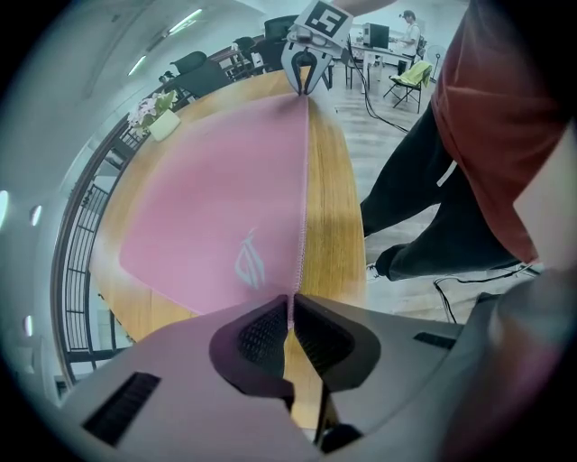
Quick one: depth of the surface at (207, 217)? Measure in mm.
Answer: Around 151 millimeters.
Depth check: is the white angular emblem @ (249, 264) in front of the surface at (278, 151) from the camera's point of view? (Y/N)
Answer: Y
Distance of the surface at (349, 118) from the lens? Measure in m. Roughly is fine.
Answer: Somewhere near 1.28 meters.
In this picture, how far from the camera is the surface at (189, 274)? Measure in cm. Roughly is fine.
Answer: The depth is 13 centimeters.
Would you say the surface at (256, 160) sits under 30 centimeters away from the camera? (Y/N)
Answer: Y
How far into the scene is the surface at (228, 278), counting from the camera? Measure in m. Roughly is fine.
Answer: Its depth is about 0.12 meters.
